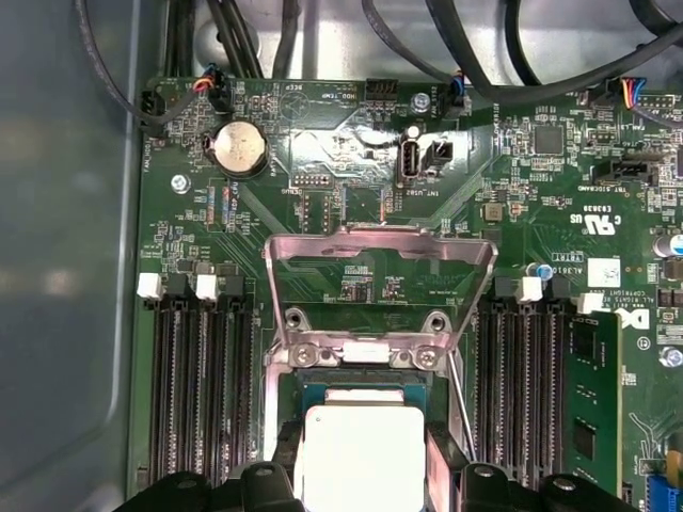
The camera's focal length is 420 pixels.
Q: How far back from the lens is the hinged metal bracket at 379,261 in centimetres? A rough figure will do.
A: Approximately 17 cm
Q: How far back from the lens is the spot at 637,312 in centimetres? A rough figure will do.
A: Approximately 17 cm
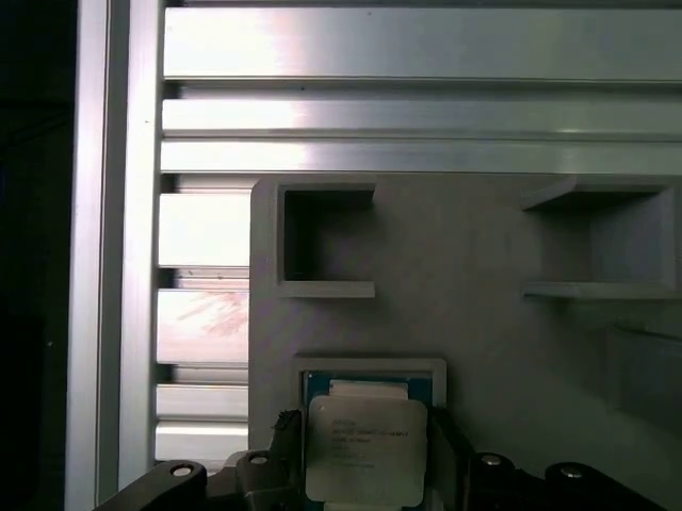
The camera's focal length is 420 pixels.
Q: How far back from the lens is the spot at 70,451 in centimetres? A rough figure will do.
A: Approximately 17 cm
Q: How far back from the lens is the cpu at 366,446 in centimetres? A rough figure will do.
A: Approximately 15 cm
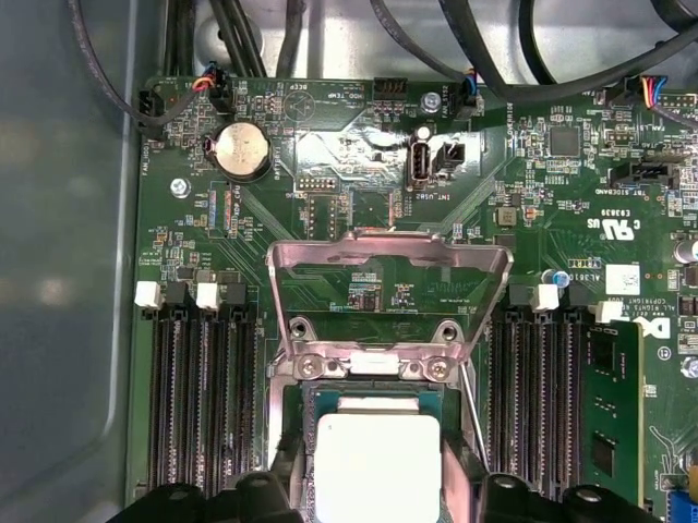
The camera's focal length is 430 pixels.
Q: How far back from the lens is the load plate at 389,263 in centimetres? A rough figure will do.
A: Approximately 16 cm
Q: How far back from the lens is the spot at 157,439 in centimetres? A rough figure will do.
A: Approximately 16 cm
